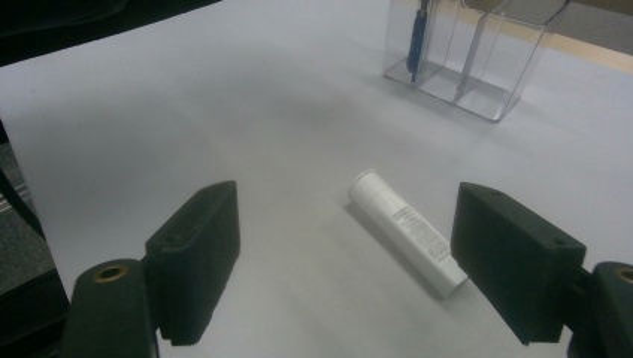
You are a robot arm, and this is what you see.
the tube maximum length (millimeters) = 87
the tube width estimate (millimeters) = 23
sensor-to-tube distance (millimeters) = 191
